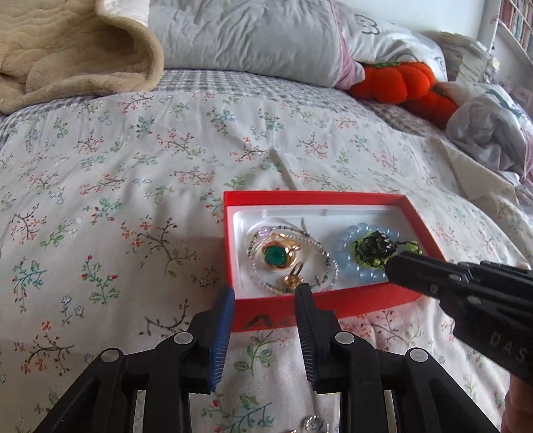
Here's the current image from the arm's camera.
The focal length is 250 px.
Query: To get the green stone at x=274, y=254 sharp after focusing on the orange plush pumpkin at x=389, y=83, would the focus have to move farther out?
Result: no
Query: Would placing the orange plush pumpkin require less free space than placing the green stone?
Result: no
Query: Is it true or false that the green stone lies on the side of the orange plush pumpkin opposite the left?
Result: false
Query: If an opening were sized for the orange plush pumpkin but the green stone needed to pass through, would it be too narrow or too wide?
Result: too wide
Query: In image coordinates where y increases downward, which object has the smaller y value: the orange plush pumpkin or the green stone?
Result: the orange plush pumpkin
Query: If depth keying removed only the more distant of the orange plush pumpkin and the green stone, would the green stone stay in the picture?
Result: yes
